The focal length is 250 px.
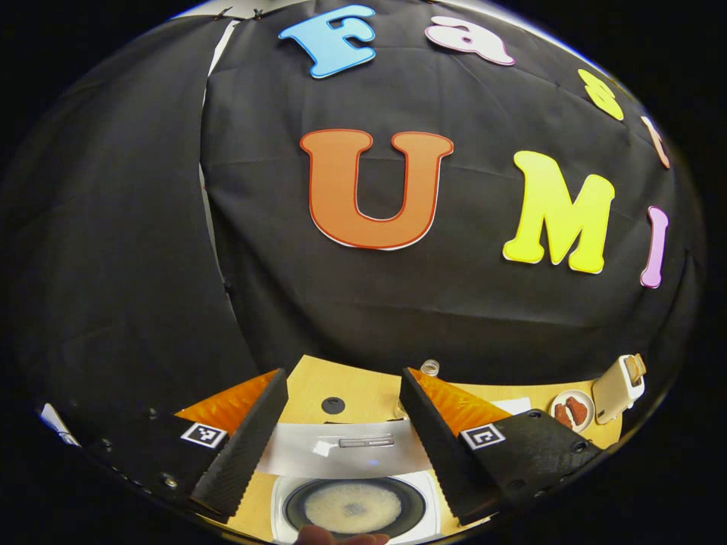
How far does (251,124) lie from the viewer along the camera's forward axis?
410 millimetres

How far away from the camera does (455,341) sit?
1.747 ft

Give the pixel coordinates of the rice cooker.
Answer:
(354, 506)

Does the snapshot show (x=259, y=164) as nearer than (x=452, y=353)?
Yes

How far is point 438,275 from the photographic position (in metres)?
0.485

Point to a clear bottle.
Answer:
(429, 369)

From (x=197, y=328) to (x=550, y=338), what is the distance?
92.4 cm

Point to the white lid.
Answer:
[347, 453]

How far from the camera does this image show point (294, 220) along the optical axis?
0.501 metres

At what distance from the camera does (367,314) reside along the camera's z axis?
1.756 ft

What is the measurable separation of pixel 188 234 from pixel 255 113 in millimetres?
356

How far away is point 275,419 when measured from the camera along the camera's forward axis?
107 millimetres

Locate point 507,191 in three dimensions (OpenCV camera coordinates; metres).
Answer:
(0.291, -0.186, 0.400)

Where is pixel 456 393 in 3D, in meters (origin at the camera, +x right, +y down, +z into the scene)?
(0.052, 0.075, 0.111)

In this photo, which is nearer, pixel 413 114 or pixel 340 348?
pixel 413 114

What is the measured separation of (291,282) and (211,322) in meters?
0.257

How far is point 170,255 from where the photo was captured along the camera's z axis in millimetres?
404

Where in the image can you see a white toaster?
[616, 387]

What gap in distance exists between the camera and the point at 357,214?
1.579ft

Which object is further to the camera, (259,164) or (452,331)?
(452,331)

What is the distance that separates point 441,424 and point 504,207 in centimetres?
47.5

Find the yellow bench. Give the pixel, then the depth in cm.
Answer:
(366, 393), 47.1 cm
